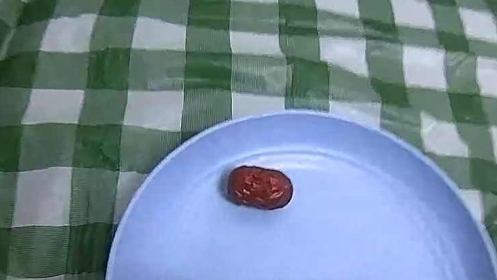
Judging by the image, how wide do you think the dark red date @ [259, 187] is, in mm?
21 mm

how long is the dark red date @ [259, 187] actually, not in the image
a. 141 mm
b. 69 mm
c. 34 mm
c.

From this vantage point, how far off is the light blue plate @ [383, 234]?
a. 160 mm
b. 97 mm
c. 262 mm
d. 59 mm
c.

